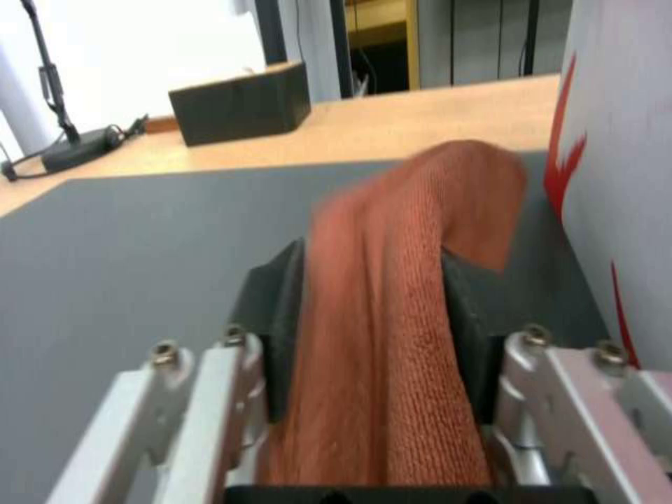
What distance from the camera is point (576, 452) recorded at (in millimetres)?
65

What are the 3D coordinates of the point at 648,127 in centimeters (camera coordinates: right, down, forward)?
(11.9, -3.7, 13.1)

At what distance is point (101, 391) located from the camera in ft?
0.836

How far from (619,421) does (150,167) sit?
67.6 centimetres

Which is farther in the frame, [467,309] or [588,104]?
[588,104]

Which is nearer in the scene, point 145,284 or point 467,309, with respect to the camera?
point 467,309

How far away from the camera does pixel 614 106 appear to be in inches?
6.12

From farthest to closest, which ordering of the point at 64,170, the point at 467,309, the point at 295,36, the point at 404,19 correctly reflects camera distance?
the point at 404,19, the point at 295,36, the point at 64,170, the point at 467,309

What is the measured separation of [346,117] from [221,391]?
56.1cm

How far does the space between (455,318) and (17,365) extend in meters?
0.369

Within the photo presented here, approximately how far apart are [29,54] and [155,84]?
0.411m

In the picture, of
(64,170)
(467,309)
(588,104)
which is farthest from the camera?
(64,170)

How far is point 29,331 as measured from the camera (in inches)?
12.75

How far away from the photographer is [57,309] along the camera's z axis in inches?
13.36

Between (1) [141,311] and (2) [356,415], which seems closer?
(2) [356,415]

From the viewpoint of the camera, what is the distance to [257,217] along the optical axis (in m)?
0.394

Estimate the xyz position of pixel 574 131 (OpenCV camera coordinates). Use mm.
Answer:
(149, -58, 214)

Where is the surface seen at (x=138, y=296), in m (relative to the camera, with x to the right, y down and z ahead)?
(-0.194, 0.031, 0.331)

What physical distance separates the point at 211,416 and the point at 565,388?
71 millimetres

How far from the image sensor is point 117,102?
3.322 feet

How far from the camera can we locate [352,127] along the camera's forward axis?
1.810 ft

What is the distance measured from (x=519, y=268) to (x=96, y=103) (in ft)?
4.023

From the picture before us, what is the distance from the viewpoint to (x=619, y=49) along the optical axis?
0.490 feet
